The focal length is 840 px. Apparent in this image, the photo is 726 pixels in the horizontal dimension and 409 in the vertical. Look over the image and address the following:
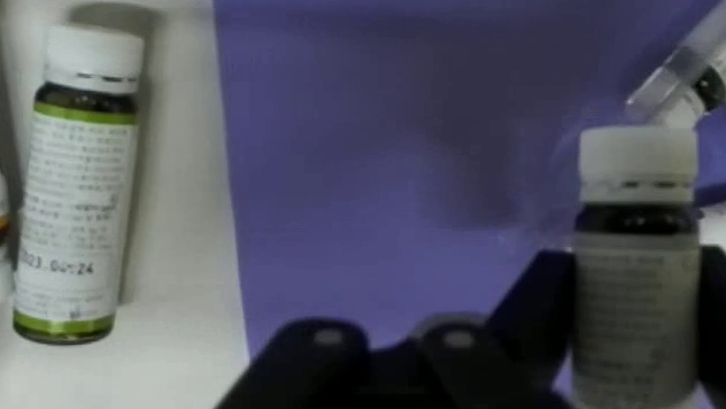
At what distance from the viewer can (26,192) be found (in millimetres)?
222

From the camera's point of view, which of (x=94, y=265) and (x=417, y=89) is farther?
(x=417, y=89)

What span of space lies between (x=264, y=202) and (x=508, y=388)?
0.504 feet

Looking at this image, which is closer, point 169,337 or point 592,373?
point 592,373

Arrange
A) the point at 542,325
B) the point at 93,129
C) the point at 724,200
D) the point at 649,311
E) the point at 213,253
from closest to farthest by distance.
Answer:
the point at 542,325
the point at 649,311
the point at 93,129
the point at 213,253
the point at 724,200

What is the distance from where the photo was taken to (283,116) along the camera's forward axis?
0.24 metres

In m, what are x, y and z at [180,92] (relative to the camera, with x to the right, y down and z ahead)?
(-0.048, -0.030, 0.236)

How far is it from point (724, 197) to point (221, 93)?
18.0cm

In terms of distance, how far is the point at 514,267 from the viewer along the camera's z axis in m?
0.28

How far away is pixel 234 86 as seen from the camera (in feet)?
0.79

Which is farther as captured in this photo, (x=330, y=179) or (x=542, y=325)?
(x=330, y=179)

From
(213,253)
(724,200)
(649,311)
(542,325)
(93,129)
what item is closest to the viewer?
(542,325)

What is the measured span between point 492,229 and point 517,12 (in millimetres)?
70

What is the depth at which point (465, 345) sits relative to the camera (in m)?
0.12

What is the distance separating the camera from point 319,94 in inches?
9.70

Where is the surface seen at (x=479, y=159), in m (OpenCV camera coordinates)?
(0.037, -0.014, 0.265)

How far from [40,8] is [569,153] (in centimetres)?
15.9

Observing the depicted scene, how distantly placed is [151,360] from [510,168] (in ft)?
0.40

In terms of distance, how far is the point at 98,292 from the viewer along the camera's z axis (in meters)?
0.23

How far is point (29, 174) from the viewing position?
22.1 centimetres

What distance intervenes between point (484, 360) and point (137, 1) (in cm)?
15.4

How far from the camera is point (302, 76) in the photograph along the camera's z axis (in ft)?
0.80

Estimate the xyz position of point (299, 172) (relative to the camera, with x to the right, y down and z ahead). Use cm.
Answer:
(-1.8, -0.9, 25.0)
